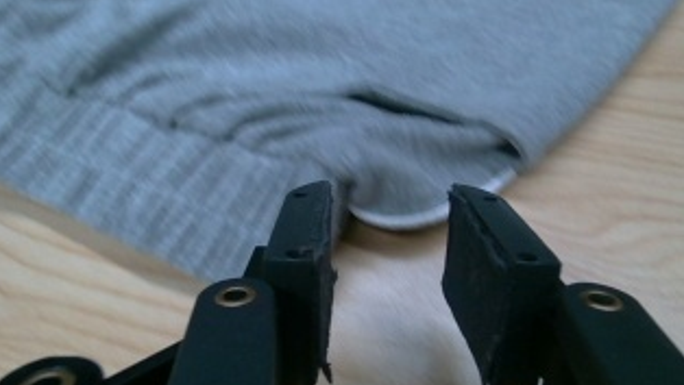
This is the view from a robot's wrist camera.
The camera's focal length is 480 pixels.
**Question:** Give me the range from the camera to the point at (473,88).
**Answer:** 163 millimetres

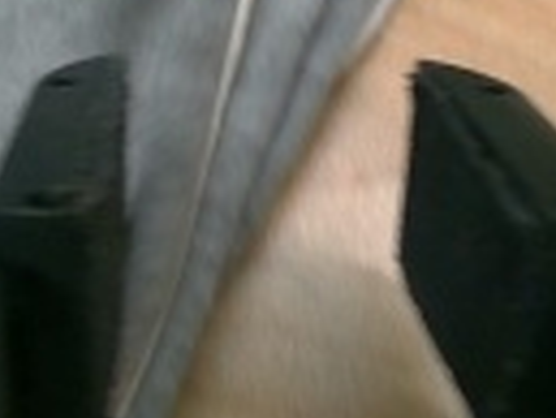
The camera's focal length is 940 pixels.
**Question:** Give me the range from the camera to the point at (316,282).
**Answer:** 127 millimetres

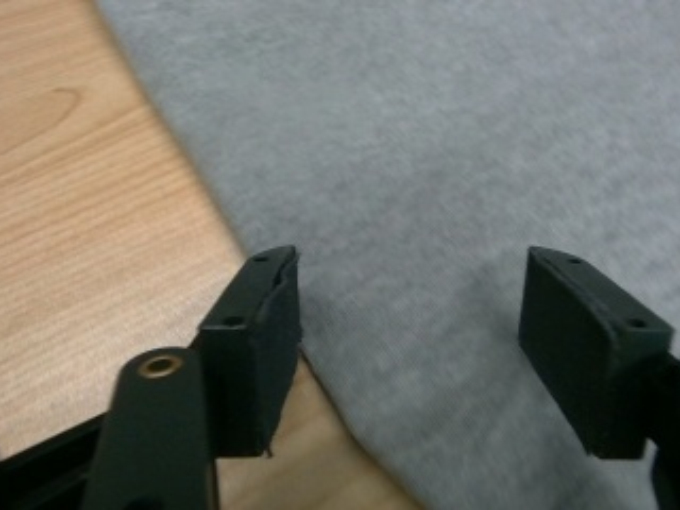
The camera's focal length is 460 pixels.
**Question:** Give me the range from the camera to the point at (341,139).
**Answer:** 123 millimetres

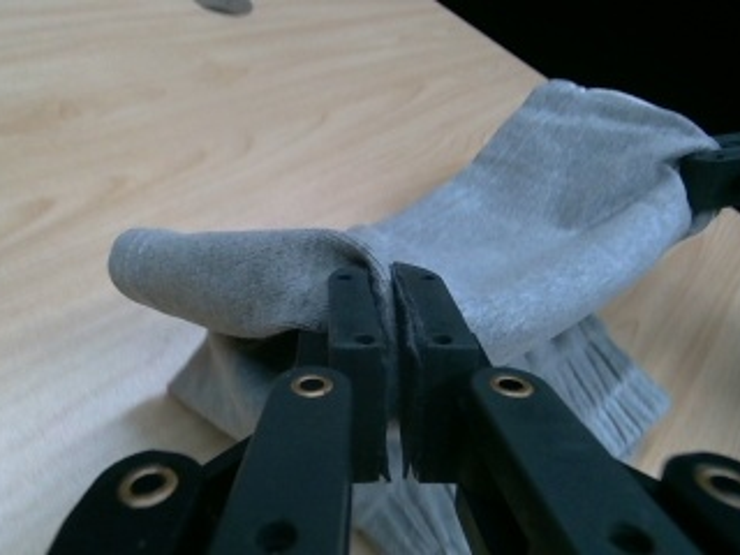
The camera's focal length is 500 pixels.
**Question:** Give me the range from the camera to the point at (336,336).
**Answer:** 80 millimetres

